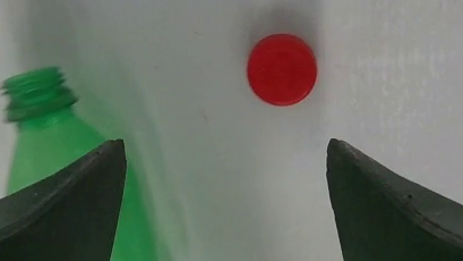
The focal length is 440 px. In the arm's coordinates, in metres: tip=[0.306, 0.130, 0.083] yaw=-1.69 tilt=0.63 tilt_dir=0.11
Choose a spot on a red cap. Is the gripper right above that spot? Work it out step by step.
Red cap: pixel (282, 69)
Spot straight below the gripper: (249, 95)
Gap right in the image ≈ 0.016 m
Gap up in the image ≈ 0.016 m
Image right, in the arm's axes = (cos(yaw), sin(yaw)) = (cos(-1.69), sin(-1.69)) = (-0.119, -0.993)
Image up, in the arm's axes = (-sin(yaw), cos(yaw)) = (0.993, -0.119)
Move = gap right × image right + gap up × image up = 0.016 × (-0.119, -0.993) + 0.016 × (0.993, -0.119) = (0.014, -0.018) m
Target = tip + move = (0.306, 0.130) + (0.014, -0.018) = (0.320, 0.112) m
Length of the move = √(0.014² + (-0.018)²) = 0.023 m
Lined up (within 0.02 m)? 0.023 ≥ 0.02, so no
